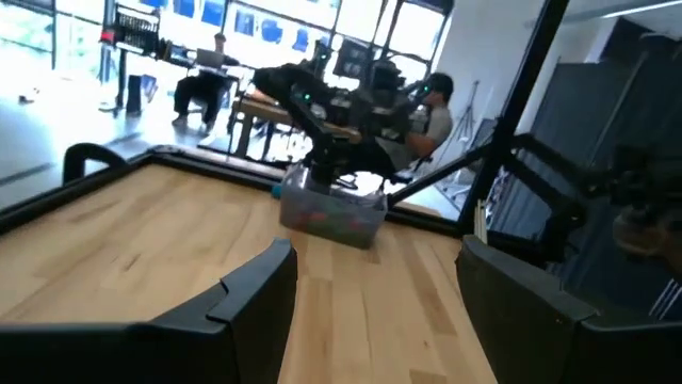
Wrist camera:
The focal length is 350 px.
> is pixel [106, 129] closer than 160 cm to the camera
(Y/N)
N
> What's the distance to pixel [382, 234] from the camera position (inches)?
28.7 in
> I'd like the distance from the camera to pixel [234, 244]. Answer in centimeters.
53.0 cm
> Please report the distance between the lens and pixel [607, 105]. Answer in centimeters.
196.3 cm
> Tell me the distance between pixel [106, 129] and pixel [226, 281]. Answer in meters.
4.276 m
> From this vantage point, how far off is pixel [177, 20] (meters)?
3.940 m
